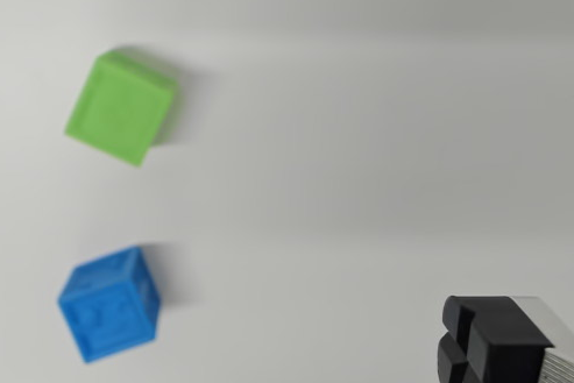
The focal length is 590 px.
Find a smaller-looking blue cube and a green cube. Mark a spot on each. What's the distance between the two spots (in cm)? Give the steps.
Smaller-looking blue cube: pixel (110, 304), depth ~ 40.7 cm
Green cube: pixel (121, 107), depth ~ 37.5 cm
Difference in the image plane ~ 13.4 cm
Depth difference = 40.7 - 37.5 = 3.2 cm
Total distance = sqrt(difference in the image plane**2 + depth difference**2) = sqrt(13.4**2 + 3.2**2) = 13.8 cm
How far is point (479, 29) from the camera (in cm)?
41.9
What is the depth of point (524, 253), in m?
0.461
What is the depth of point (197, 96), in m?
0.425
